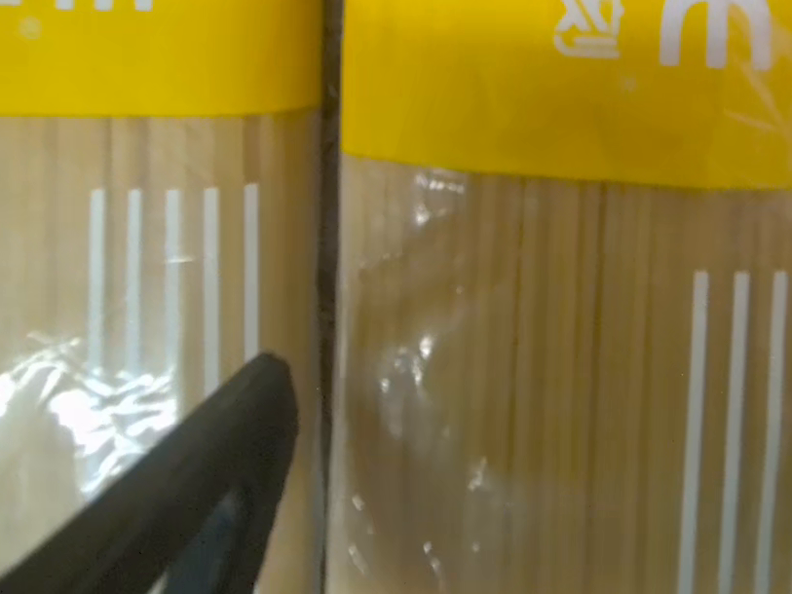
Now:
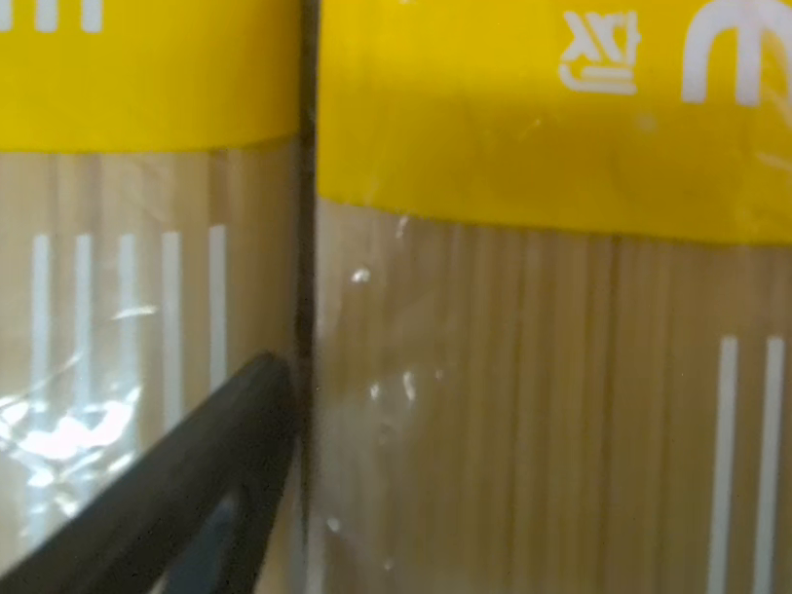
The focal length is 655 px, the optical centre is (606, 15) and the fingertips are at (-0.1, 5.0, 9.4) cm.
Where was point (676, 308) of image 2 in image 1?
[655, 246]
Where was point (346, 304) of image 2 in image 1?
[367, 248]
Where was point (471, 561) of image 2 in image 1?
[477, 468]
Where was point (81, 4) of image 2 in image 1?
out of view
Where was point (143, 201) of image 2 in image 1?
[187, 159]
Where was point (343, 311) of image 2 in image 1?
[364, 255]
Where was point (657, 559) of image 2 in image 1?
[639, 466]
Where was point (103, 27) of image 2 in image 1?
[153, 7]
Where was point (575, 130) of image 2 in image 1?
[566, 90]
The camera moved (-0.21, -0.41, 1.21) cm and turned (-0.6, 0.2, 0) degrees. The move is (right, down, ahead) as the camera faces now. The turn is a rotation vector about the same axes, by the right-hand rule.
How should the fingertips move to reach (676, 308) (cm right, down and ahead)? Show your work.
Same point in image 1: (655, 246)
Lens distortion: small
Corrected for the turn = (655, 246) rotated by (0.6, -0.2, 0) degrees = (653, 238)
Disparity in y = 238 − 308 = -70 px
Pixels from centre = 238 − 15 = 223 px
Depth = (focal length × move down − pixels from centre × move ahead) / disparity = (655 × (-0.41) − 223 × 1.21) / (-70) = (-268.55 − 269.83) / (-70) = -538.38 / (-70) = 7.7 cm
Right of the camera ≈ 0.8 cm
Down from the camera ≈ 3.2 cm
From the fingertips = (right, down, depth) − fingertips = (0.8, 3.2, 7.7) − (-0.1, 5.0, 9.4) = (0.9, -1.8, -1.7) cm
Would the fingertips close on that exact spot? no
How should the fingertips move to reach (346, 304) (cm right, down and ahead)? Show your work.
Same point in image 1: (367, 248)
Lens distortion: small
Corrected for the turn = (367, 248) rotated by (0.6, -0.2, 0) degrees = (365, 241)
Disparity in y = 241 − 304 = -63 px
Pixels from centre = 241 − 15 = 226 px
Depth = (focal length × move down − pixels from centre × move ahead) / disparity = (655 × (-0.41) − 226 × 1.21) / (-63) = (-268.55 − 273.46) / (-63) = -542.01 / (-63) = 8.6 cm
Right of the camera ≈ -3.4 cm
Down from the camera ≈ 3.6 cm
From the fingertips = (right, down, depth) − fingertips = (-3.4, 3.6, 8.6) − (-0.1, 5.0, 9.4) = (-3.3, -1.4, -0.8) cm
Would the fingertips close on that exact spot? maybe
